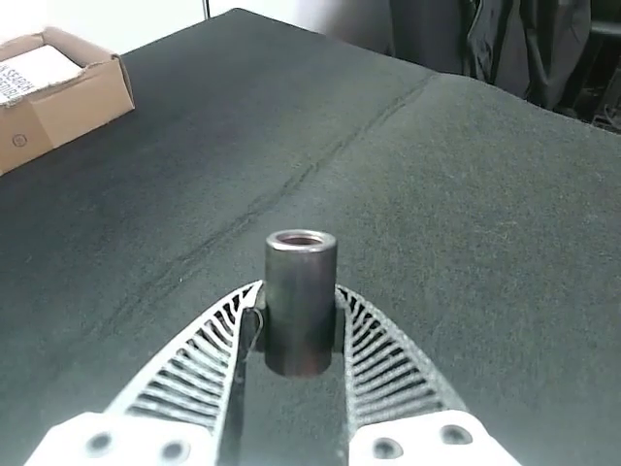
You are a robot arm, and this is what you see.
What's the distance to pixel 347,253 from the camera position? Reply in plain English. Pixel 347,253 appears at a camera distance of 0.287 meters.
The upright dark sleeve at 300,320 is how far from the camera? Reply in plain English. Along the camera's viewing axis, the upright dark sleeve at 300,320 is 0.119 meters out.
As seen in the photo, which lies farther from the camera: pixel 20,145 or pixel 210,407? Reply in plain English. Between pixel 20,145 and pixel 210,407, the greater distance from the camera belongs to pixel 20,145.
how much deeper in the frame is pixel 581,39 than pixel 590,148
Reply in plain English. How much farther pixel 581,39 is than pixel 590,148 from the camera: 0.468 meters.
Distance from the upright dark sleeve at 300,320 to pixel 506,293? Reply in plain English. The segment joining pixel 506,293 and the upright dark sleeve at 300,320 has a length of 0.186 meters.
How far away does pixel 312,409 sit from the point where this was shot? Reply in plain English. From where the picture was taken, pixel 312,409 is about 0.217 meters away.
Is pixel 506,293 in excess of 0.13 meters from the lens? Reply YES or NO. YES
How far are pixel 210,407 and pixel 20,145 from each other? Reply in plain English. A string stretched from pixel 210,407 to pixel 20,145 would measure 0.354 meters.
